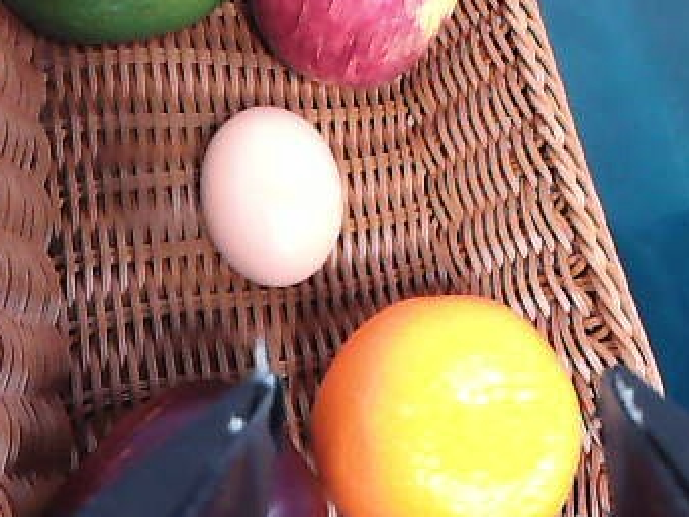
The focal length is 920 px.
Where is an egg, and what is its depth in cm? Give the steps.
Pixel: (269, 178)
Edges: (272, 108), (272, 285)
Size in the image = 285 - 108 = 177 px
Physical size ≈ 5.8 cm
Depth = focal length · physical size / size in the image = 920 · 5.8 / 177 = 30.1 cm
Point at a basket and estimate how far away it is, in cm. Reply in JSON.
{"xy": [71, 293], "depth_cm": 27.8}
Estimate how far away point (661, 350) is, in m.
0.36
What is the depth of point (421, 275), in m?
0.33
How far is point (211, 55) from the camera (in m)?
0.33
